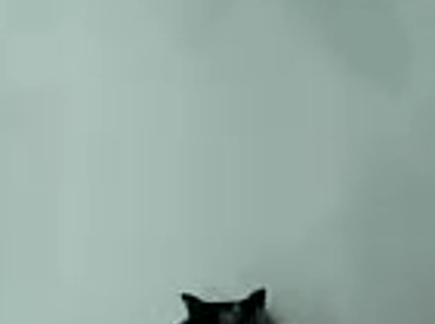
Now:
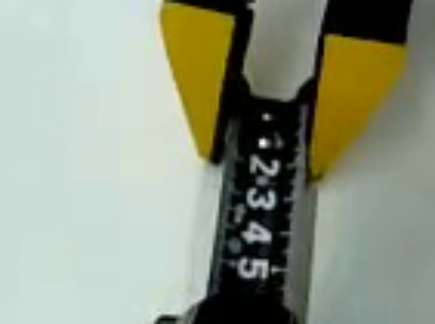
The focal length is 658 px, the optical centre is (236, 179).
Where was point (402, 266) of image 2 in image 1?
[367, 250]
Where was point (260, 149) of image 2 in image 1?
moved
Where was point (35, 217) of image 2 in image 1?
[36, 253]
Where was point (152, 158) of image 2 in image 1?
[132, 184]
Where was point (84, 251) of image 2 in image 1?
[84, 277]
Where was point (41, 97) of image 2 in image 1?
[23, 141]
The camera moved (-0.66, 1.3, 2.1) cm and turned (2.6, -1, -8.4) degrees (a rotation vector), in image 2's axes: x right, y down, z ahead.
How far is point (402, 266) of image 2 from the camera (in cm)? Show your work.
Match in image 1: (367, 250)
Lens distortion: too large to triangulate
Depth by eye ≈ 18.2 cm
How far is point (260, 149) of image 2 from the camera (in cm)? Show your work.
Match in image 1: it moved, so can't triangulate
Depth by eye ≈ 19.1 cm
